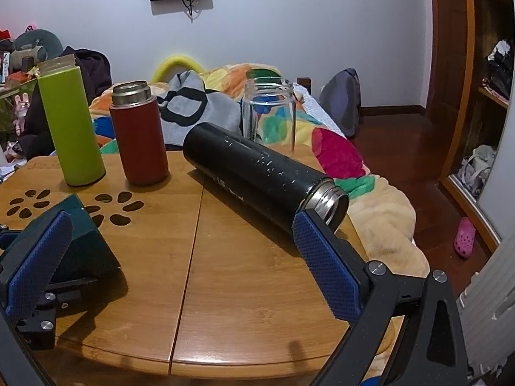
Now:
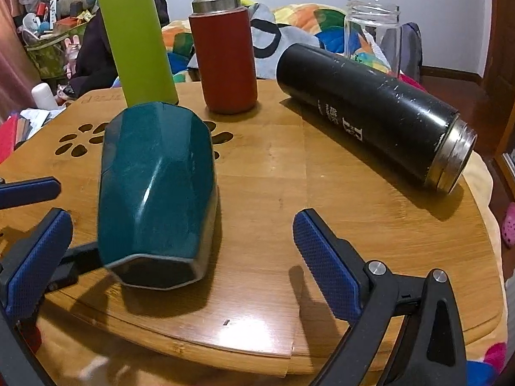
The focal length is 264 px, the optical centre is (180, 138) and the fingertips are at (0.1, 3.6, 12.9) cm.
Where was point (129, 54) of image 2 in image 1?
[63, 134]
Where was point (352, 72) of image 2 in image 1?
[237, 151]
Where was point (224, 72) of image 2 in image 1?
[138, 153]
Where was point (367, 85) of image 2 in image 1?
[247, 161]
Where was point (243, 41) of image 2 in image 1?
[153, 128]
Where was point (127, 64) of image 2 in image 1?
[62, 142]
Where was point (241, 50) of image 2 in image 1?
[151, 135]
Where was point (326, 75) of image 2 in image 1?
[218, 153]
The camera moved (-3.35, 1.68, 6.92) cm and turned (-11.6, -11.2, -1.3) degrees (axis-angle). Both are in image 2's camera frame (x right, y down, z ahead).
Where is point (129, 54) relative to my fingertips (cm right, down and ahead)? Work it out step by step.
Same point in image 1: (63, 134)
Lens distortion: too large to triangulate
Depth by eye ≈ 28.2 cm
Right of the camera ≈ -5.7 cm
Down from the camera ≈ -9.4 cm
Offset = (right, down, depth) - fingertips = (-5.7, -9.4, 28.2) - (0.1, 3.6, 12.9) = (-5.8, -13.0, 15.3) cm
Between the fingers? no
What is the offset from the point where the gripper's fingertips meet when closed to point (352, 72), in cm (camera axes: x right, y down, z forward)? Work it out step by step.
Same point in image 1: (237, 151)
Lens distortion: too large to triangulate
Depth by eye ≈ 18.2 cm
Right of the camera ≈ 14.5 cm
Down from the camera ≈ -5.5 cm
Offset = (right, down, depth) - fingertips = (14.5, -5.5, 18.2) - (0.1, 3.6, 12.9) = (14.4, -9.1, 5.3) cm
Between the fingers? no
